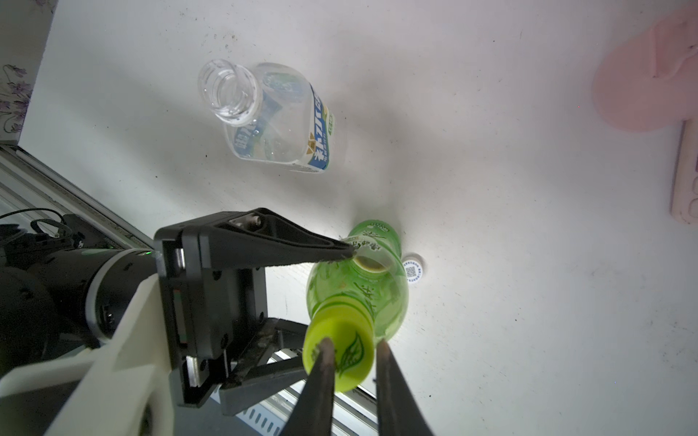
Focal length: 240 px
> distance camera the upright green bottle at column 389, row 297
Report lengths in meters. Just the number.
0.145
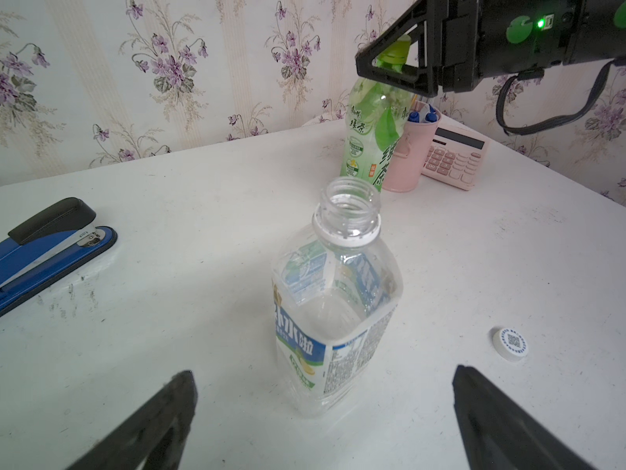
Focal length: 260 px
> distance camera the pink calculator at column 455, row 159
Report lengths in meters. Just the number.
0.497
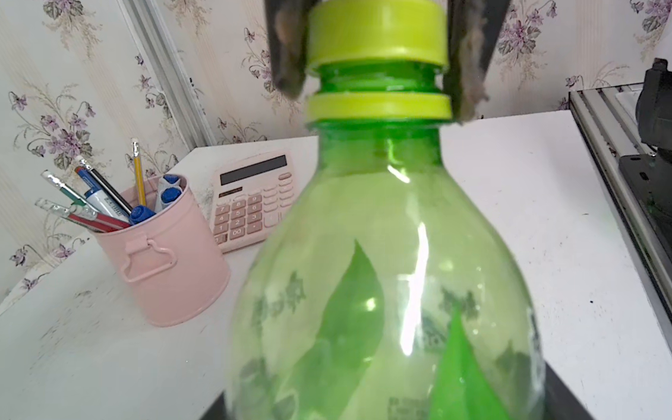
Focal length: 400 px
> distance camera the calculator at column 253, row 199
Report lengths in meters. Just the number.
0.573
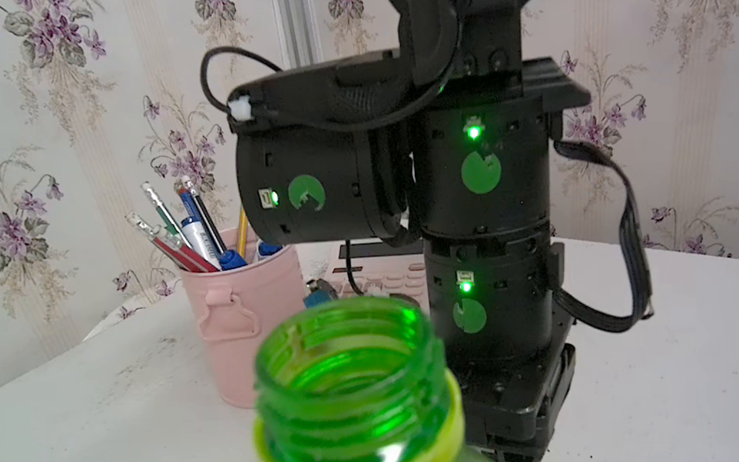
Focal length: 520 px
> distance camera pixel column 291, row 167
Report lengths in meters. Just the number.
0.205
